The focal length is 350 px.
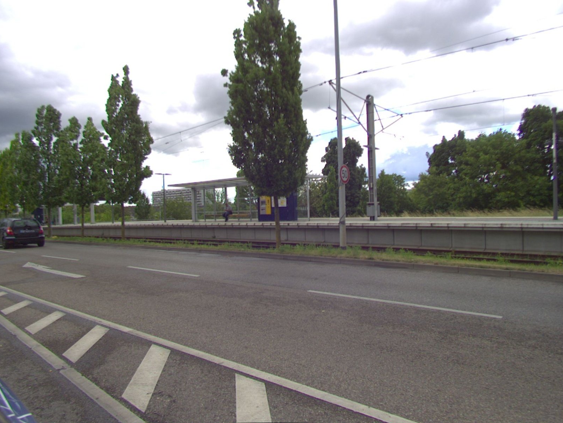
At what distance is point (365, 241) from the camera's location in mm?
16819

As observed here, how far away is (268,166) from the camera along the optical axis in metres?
12.0

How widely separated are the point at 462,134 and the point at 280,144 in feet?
110

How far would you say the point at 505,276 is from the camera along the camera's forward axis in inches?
298

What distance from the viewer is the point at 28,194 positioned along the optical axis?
83.2 feet

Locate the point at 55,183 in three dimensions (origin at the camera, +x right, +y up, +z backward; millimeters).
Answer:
(-14229, 1728, -21831)

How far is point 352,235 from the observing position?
677 inches

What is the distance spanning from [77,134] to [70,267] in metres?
15.5

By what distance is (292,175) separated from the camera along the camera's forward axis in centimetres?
1265

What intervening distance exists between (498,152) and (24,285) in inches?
1378

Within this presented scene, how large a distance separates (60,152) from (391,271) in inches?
1090

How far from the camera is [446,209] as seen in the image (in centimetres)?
3721

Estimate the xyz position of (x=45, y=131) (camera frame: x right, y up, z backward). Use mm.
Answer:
(-17682, 5818, -25933)

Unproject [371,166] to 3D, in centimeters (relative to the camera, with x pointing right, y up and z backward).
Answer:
(472, 228, -1848)

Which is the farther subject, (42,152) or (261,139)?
(42,152)

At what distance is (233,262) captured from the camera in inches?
433

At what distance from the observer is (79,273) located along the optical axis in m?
9.50

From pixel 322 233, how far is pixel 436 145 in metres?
30.2

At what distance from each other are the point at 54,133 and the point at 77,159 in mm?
6427

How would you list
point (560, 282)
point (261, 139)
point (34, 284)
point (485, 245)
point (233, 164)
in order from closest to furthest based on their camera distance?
1. point (560, 282)
2. point (34, 284)
3. point (261, 139)
4. point (233, 164)
5. point (485, 245)

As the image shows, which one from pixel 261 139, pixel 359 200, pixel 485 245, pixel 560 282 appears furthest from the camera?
pixel 359 200

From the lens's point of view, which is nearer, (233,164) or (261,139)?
(261,139)

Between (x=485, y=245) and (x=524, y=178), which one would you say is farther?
(x=524, y=178)
